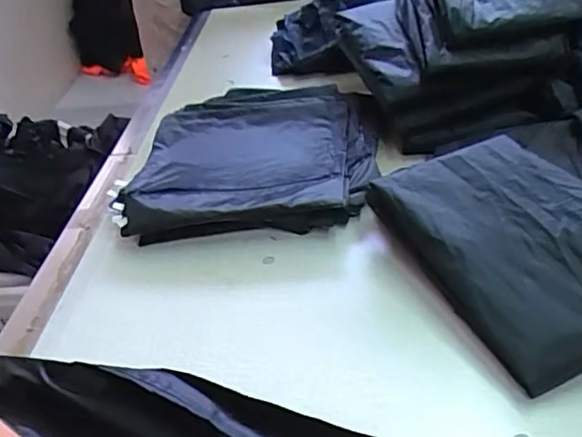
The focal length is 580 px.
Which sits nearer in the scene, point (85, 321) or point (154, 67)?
point (85, 321)

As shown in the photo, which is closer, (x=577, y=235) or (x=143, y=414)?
(x=143, y=414)

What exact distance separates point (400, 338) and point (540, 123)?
39.0 cm

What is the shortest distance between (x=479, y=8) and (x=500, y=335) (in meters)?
0.50

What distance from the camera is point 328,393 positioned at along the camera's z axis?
51.2 cm

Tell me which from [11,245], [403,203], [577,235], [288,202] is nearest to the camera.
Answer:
[577,235]

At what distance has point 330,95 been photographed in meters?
0.93

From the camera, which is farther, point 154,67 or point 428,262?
point 154,67

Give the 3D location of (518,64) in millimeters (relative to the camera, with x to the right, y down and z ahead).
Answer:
(314, -212, 794)

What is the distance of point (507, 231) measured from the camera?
57.7cm

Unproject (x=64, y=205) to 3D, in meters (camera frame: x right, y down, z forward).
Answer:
(-0.559, -0.031, 1.421)

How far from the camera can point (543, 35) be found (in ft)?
2.63

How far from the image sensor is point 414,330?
0.55 meters

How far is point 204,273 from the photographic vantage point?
668mm

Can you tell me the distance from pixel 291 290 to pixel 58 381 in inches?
9.76

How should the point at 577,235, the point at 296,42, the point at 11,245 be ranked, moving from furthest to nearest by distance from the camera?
the point at 11,245 → the point at 296,42 → the point at 577,235

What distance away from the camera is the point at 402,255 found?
2.025 feet

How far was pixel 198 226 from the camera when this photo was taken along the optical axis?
69.6cm

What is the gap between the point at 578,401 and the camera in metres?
0.47

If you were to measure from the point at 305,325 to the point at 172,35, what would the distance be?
4.270 ft

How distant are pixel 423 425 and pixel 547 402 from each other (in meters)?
0.10

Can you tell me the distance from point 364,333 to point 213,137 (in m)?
0.45

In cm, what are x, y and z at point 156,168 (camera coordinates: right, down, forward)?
(-19.2, -7.2, 82.2)
